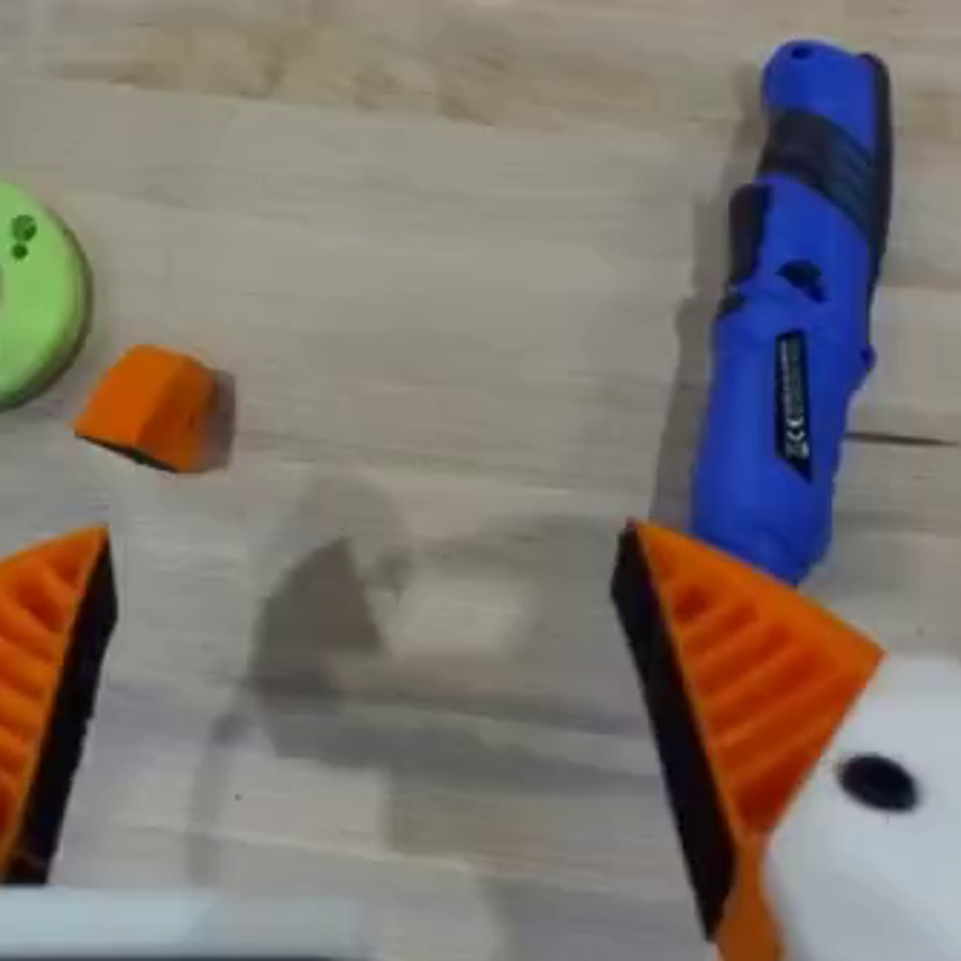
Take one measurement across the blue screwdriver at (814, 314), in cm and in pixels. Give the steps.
Real size ≈ 4.8 cm
Opposite edges: (724, 296), (867, 325)
Size in the image = √((867 - 724)² + (325 - 296)²) = 146 px
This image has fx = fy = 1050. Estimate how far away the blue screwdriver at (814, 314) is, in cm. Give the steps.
Depth = focal length · real size / size in the image = 1050 · 4.8 / 146 = 34.5 cm
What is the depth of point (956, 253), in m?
0.39
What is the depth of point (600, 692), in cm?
38.9
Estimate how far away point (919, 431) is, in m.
0.39
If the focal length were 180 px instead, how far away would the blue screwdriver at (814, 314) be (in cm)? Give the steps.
Depth = focal length · real size / size in the image = 180 · 4.8 / 146 = 5.9 cm
